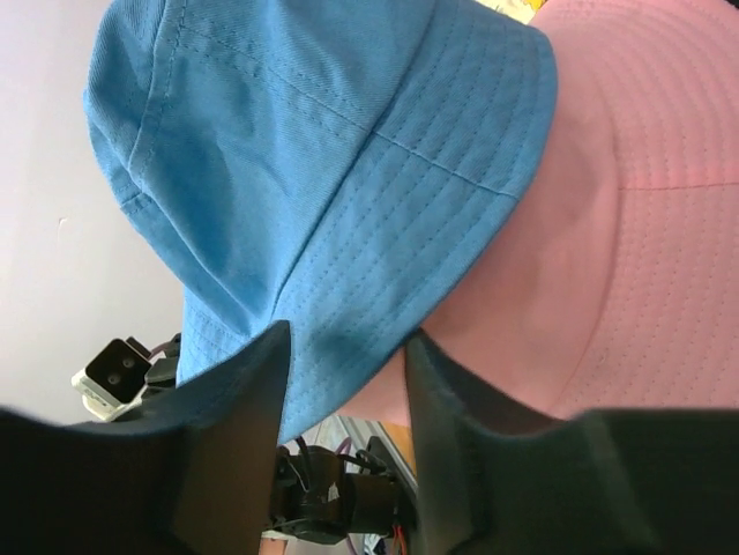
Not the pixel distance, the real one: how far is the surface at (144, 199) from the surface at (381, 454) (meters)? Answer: 0.475 m.
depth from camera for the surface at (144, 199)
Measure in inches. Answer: 7.7 in.
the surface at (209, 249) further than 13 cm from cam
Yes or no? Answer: Yes.
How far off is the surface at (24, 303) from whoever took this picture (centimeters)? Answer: 64.8 cm.
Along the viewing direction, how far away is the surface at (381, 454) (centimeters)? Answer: 57.3 cm.
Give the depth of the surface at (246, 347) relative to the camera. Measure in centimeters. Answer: 11.5 cm.
